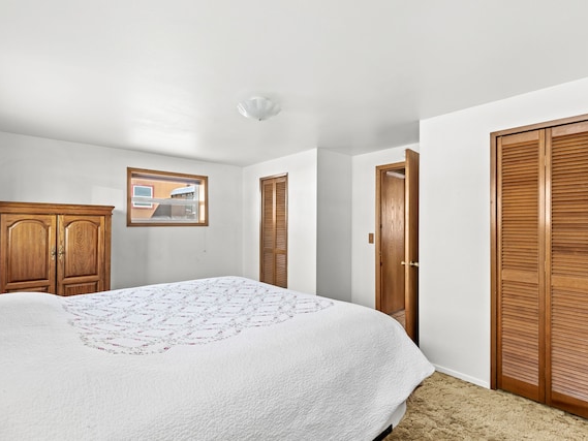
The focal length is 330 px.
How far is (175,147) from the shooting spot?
4.31 meters

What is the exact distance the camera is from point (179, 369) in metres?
1.26

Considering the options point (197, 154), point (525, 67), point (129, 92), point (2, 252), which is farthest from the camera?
point (197, 154)

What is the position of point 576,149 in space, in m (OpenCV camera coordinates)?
(1.98, -0.50, 2.27)

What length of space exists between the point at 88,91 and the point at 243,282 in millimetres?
2013

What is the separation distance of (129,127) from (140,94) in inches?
39.9

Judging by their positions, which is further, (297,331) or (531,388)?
(531,388)

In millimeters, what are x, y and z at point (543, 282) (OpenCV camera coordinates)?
(1849, 460, 2403)

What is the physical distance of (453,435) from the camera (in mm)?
2082

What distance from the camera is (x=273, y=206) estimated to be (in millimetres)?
5147

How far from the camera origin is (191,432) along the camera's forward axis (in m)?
1.05

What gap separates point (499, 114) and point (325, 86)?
1458 millimetres

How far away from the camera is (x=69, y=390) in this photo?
3.50 feet

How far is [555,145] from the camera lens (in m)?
2.36

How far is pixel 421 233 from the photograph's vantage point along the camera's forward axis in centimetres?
311

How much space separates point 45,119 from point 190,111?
150 cm

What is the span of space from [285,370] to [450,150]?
245 centimetres

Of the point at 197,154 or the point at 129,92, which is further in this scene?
the point at 197,154

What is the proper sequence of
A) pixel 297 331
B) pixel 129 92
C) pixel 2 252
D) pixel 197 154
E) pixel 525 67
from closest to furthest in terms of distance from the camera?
pixel 297 331, pixel 525 67, pixel 129 92, pixel 2 252, pixel 197 154

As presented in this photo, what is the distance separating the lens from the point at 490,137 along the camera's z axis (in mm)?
2672

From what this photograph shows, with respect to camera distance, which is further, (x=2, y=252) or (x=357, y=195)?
(x=357, y=195)

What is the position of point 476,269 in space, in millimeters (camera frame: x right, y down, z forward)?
(1553, 412, 2751)

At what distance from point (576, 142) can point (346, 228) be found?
289 cm
